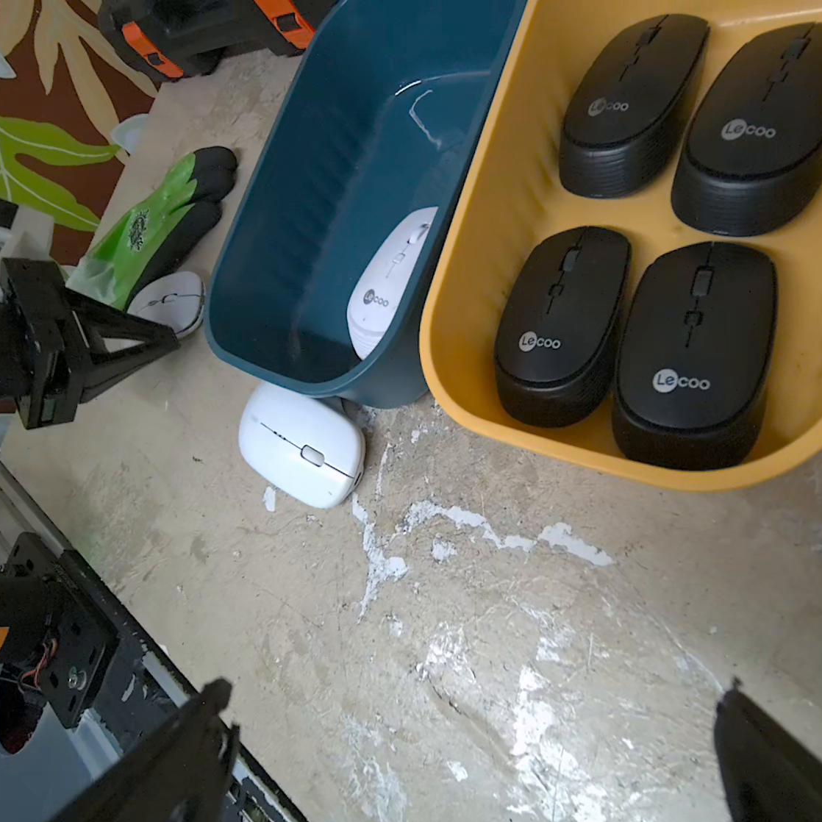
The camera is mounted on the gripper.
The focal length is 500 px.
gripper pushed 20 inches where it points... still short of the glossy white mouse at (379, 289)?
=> No
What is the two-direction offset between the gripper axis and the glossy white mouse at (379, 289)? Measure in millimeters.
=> Shift 49 millimeters left and 32 millimeters up.
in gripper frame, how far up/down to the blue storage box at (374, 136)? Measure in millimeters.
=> Move 111 millimeters up.
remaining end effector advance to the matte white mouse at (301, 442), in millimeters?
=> Approx. 203 millimeters.
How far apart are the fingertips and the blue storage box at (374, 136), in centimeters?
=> My estimate: 37.8 centimeters.
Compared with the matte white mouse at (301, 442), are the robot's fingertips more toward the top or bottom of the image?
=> The robot's fingertips are closer to the bottom edge than the matte white mouse at (301, 442).
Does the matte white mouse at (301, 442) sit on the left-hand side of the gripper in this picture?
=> Yes
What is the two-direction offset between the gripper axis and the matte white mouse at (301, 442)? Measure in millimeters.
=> You'd move 99 millimeters left and 47 millimeters down.
